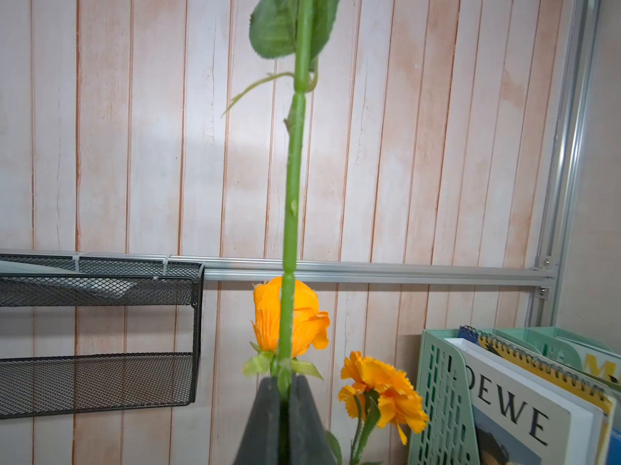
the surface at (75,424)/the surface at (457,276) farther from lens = The surface at (457,276)
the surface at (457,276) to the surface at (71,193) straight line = 26 in
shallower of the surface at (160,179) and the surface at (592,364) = The surface at (160,179)
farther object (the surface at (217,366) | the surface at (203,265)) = The surface at (217,366)
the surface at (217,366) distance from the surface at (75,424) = 9 in
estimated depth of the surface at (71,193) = 13 in
